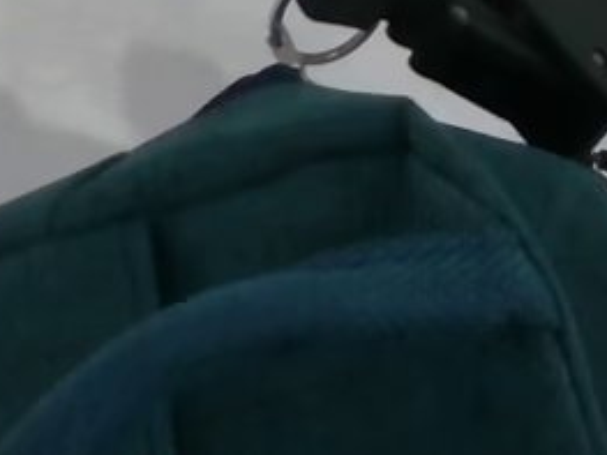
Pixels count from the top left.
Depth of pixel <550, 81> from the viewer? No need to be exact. 0.34 meters.
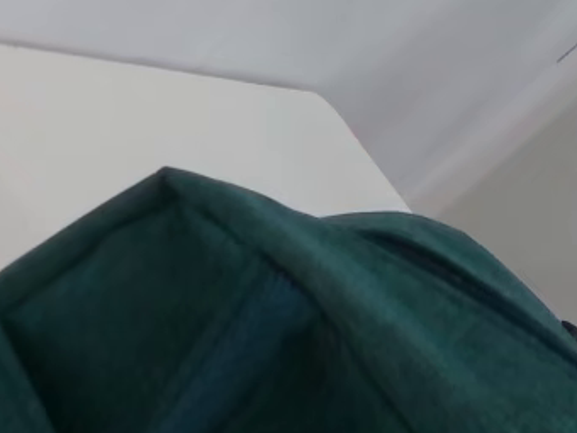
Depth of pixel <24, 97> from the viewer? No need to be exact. 0.54 meters.
